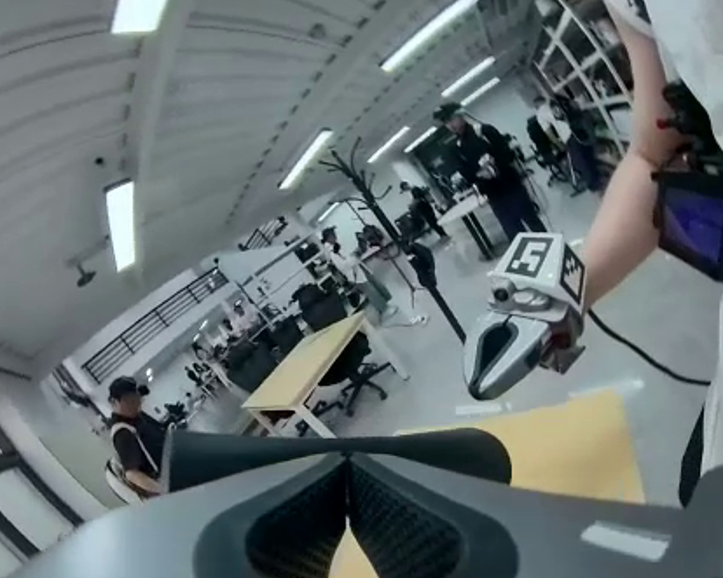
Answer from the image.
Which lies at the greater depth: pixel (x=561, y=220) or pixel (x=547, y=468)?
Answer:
I'd go with pixel (x=561, y=220).
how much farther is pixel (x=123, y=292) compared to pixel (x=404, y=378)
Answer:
0.77 metres.
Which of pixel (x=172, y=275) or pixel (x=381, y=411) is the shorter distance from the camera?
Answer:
Pixel (x=381, y=411) is closer.
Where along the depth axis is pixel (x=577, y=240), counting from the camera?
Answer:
Somewhere near 2.36 metres.
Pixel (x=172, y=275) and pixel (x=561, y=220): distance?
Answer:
My estimate is 5.65 metres.
